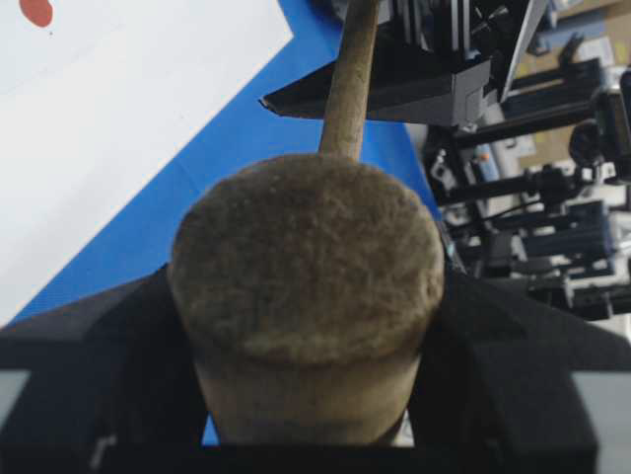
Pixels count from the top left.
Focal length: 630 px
Prompt: Tell me how far it is between the spot at pixel x=36, y=439 and the spot at pixel x=31, y=33. (Unit: cm) Just the number.
Response: 26.3

Prompt: i need the depth for the spot at pixel x=149, y=85
(Unit: cm) Just the number.
Response: 38.4

Prompt: From the camera, how far is the spot at pixel x=31, y=33? (Unit: cm) Just the number.
Response: 29.9

Prompt: What's the depth to the spot at pixel x=36, y=439? (Unit: cm) Just the number.
Response: 8.7

Prompt: From the camera's point of view, which is nearer: the spot at pixel x=104, y=371 or the spot at pixel x=595, y=226?
Response: spot at pixel x=104, y=371

Prompt: Tell me how far it is between the spot at pixel x=595, y=226 and the spot at pixel x=352, y=205. (Unit: cm) Just the number.
Response: 194.2

